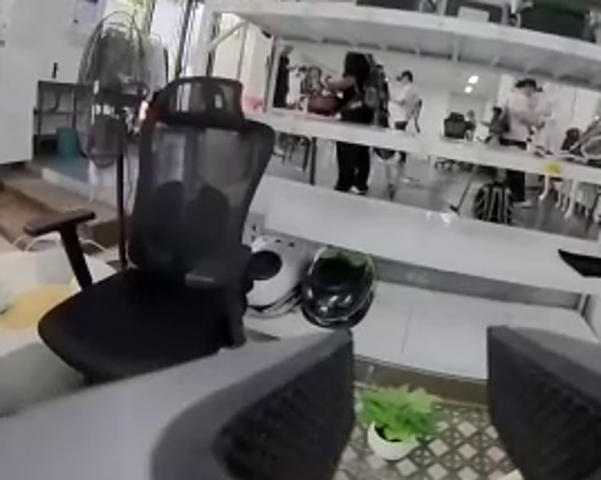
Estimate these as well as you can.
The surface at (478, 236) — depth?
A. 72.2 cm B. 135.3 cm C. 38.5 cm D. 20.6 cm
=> B
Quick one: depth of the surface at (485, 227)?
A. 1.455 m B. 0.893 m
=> A
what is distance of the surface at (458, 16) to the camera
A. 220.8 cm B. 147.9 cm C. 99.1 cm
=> C
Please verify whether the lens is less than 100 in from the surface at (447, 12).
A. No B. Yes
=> B
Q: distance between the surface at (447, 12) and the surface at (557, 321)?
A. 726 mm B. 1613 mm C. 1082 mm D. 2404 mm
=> B
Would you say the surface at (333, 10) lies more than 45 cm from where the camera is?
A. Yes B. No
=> A
